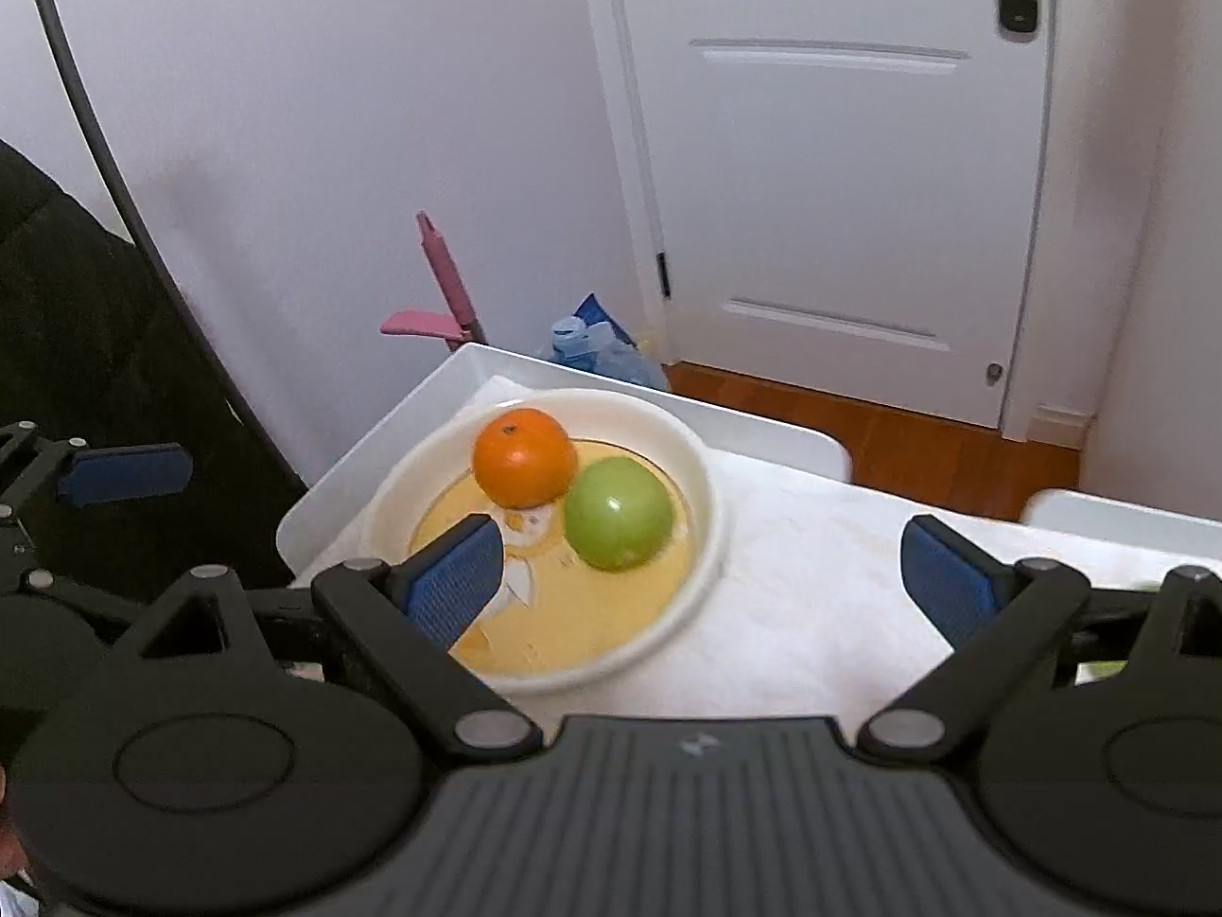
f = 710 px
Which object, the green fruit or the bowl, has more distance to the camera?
the bowl

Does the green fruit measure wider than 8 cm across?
no

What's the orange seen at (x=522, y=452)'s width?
5.7 cm

